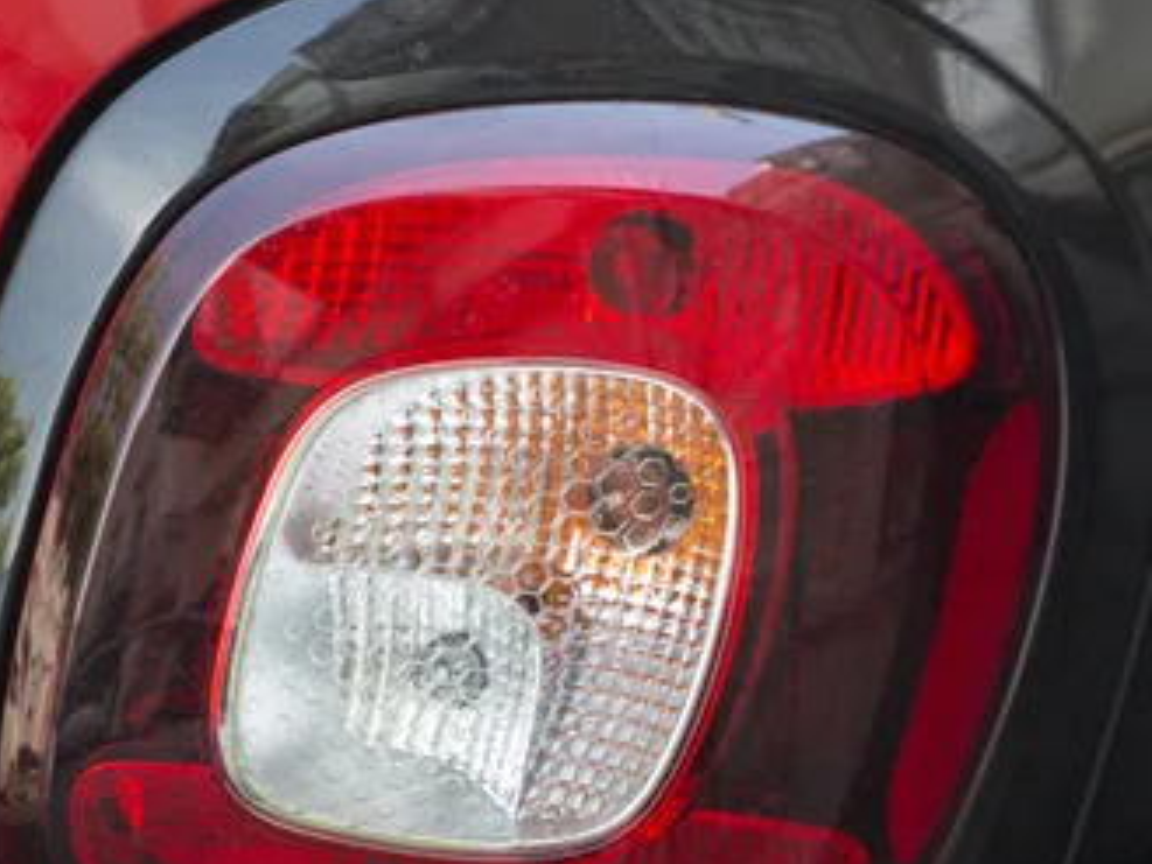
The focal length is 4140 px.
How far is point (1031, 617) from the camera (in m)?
0.92
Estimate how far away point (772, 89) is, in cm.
89.6
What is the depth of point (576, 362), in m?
0.89
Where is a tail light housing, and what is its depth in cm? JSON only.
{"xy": [533, 592], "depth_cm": 89.3}
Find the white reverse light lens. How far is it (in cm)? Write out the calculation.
Position in the image: (481, 606)
Edges: (257, 806), (705, 407)
Apparent size = sqrt((705 - 257)**2 + (806 - 407)**2) = 600 px
Actual size ~ 13.0 cm
Distance from the camera = focal length * actual size / apparent size = 4140 * 13.0 / 600 = 89.7 cm
